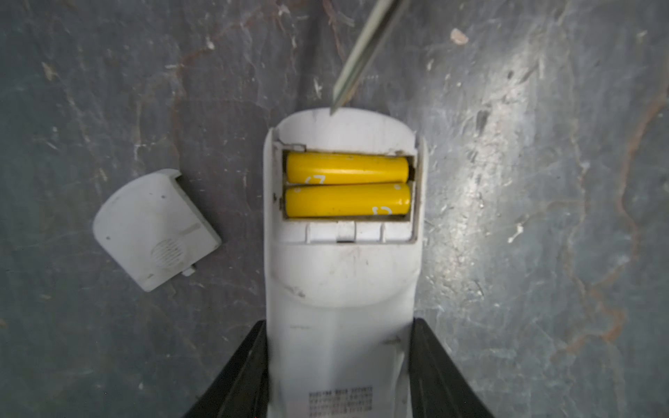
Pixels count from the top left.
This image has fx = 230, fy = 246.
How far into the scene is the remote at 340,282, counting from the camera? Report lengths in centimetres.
Looking through the camera, the remote at 340,282 is about 7.9 cm away.
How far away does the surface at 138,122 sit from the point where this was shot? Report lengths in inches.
In camera coordinates, the surface at 138,122 has a depth of 4.1 in.
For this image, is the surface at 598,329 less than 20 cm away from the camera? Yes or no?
Yes.
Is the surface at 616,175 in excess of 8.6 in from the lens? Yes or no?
No.
